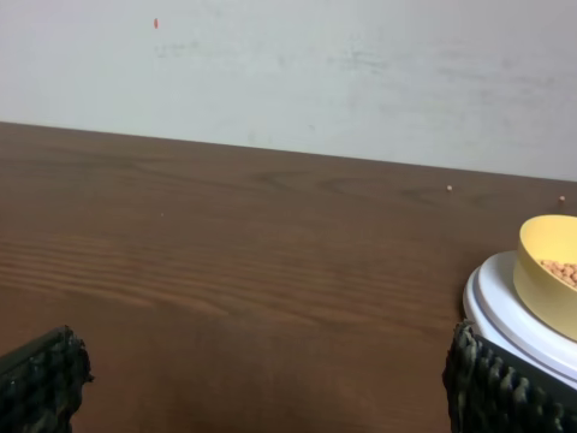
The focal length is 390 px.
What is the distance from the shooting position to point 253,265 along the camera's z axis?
1.210 feet

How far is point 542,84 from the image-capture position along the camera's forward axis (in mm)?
554

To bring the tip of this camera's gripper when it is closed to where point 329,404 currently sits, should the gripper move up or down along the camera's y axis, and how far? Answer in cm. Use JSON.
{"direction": "down", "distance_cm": 9.0}

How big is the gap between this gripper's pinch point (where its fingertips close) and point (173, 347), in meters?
0.21

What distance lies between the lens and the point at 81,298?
0.31 m

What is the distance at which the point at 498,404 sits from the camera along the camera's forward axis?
8.2 centimetres

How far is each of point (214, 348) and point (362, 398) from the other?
0.11 m

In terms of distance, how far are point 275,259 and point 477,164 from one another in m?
0.40

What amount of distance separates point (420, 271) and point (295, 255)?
0.12m

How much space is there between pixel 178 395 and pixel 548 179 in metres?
0.63

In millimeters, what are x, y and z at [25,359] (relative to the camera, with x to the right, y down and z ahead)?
(-52, 28, 74)

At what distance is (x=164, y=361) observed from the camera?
10.62 inches

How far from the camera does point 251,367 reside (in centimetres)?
27.5

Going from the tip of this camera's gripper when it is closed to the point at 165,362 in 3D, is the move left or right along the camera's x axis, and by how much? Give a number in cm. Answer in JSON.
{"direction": "left", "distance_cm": 8.1}

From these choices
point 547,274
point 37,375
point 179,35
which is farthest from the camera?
point 179,35

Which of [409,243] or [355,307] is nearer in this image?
[355,307]

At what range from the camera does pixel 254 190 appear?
1.619 ft

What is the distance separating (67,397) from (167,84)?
0.55 metres

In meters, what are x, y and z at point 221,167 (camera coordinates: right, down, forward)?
(-0.093, -0.067, 0.538)

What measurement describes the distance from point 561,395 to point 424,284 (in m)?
0.32

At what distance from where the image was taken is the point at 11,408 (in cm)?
7.0

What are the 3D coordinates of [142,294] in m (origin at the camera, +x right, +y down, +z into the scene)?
(-0.123, 0.065, 0.322)

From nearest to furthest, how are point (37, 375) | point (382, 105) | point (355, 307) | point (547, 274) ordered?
1. point (37, 375)
2. point (547, 274)
3. point (355, 307)
4. point (382, 105)

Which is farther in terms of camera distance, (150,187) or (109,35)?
(109,35)

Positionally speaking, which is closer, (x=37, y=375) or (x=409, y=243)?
(x=37, y=375)

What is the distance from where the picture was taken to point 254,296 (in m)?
0.34

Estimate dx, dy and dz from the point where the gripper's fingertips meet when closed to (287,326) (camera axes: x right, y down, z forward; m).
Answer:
(0.005, 0.053, 0.215)
